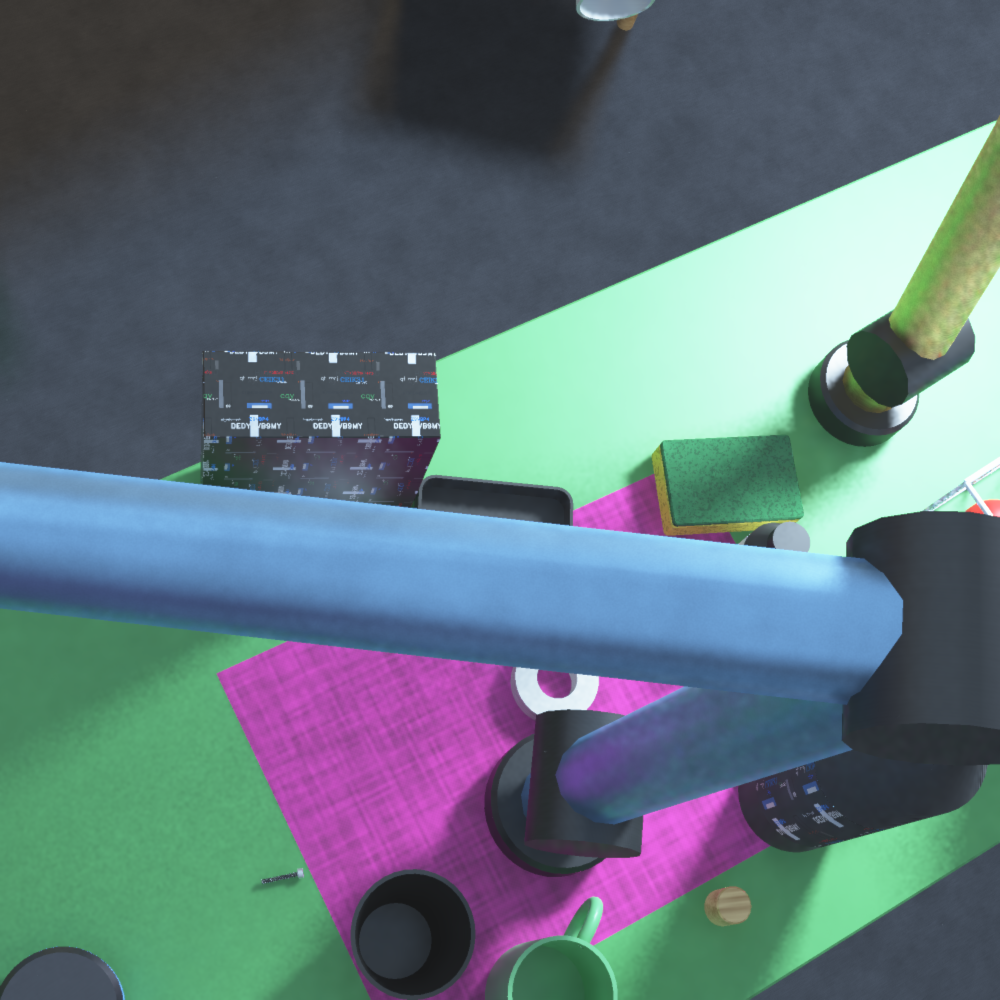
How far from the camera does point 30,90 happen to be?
224.9 cm

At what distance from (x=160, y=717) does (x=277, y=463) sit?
235mm

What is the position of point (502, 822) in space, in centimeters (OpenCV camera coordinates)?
(0.2, 23.5, 110.5)

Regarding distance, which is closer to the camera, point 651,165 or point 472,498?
point 472,498

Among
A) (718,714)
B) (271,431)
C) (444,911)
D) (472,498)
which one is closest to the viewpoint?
(718,714)

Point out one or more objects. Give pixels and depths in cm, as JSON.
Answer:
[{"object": "cylinder", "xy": [727, 906], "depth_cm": 112.2}, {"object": "cup", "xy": [412, 934], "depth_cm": 109.8}]

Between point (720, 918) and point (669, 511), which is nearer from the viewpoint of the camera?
point (720, 918)

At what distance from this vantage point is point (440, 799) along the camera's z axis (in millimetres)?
1137

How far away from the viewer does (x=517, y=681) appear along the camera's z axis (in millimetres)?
1158

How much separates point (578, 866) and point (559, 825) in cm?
11.6

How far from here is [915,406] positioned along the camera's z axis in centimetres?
128.6

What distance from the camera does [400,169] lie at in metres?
2.326

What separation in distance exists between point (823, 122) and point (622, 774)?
1.842 meters

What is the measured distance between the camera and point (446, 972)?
3.368 feet

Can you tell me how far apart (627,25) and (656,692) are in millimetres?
1584

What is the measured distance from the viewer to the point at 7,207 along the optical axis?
2182mm

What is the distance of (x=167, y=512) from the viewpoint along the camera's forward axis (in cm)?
61.7

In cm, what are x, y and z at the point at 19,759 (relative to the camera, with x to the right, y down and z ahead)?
(-34.5, 18.6, 108.9)
